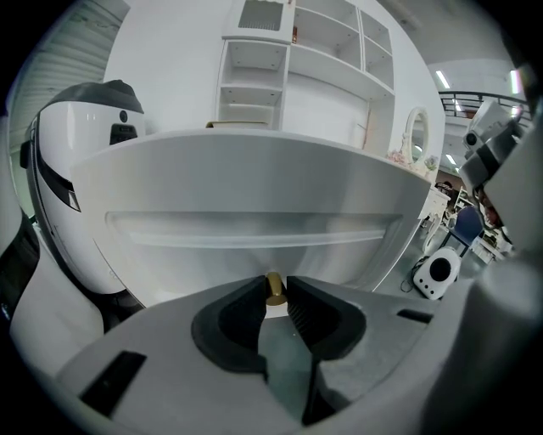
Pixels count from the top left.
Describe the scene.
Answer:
A gripper with black fingers holds a small brass-coloured piece in front of a large white panel. Behind it are white shelves on a wall, with white-and-black machines to the left and right. The right side opens onto a room with ceiling lights, an oval mirror and assorted furniture.
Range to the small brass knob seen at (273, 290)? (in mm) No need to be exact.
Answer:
96 millimetres
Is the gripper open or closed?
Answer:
The gripper is closed around a small brass-coloured piece.
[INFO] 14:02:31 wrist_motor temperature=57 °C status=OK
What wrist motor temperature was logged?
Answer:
The logged wrist motor temperature was 57 °C.
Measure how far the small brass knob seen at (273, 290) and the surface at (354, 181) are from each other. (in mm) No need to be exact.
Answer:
110 millimetres
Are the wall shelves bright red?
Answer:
No, the wall shelves are white.
